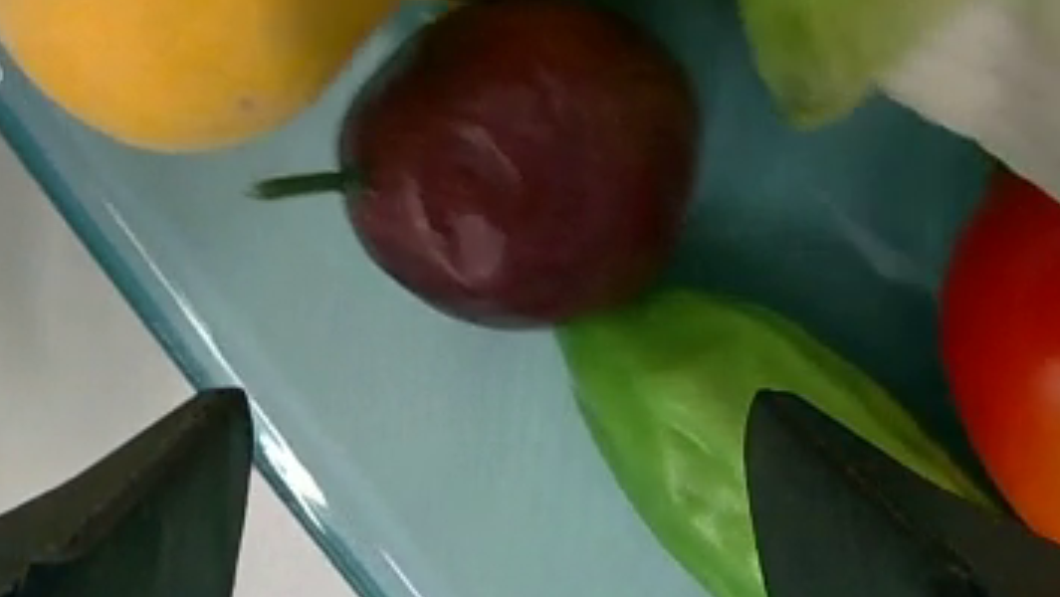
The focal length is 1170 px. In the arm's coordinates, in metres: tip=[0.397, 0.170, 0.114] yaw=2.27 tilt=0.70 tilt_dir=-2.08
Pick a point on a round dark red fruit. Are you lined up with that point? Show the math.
Round dark red fruit: at (518, 147)
Spot straight below the gripper: (585, 311)
Error right in the image: about -0.007 m
Error up in the image: about 0.028 m
Image right, in the arm's axes = (cos(yaw), sin(yaw)) = (cos(2.27), sin(2.27)) = (-0.644, 0.765)
Image up, in the arm's axes = (-sin(yaw), cos(yaw)) = (-0.765, -0.644)
Move = error right * image right + error up * image up = -0.007 * (-0.644, 0.765) + 0.028 * (-0.765, -0.644) = (-0.017, -0.023) m
New position = tip + move = (0.397, 0.170) + (-0.017, -0.023) = (0.380, 0.147) m
Length of the move = sqrt((-0.017)^2 + (-0.023)^2) = 0.029 m
Lined up (within 0.02 m)? 0.029 >= 0.02, so no
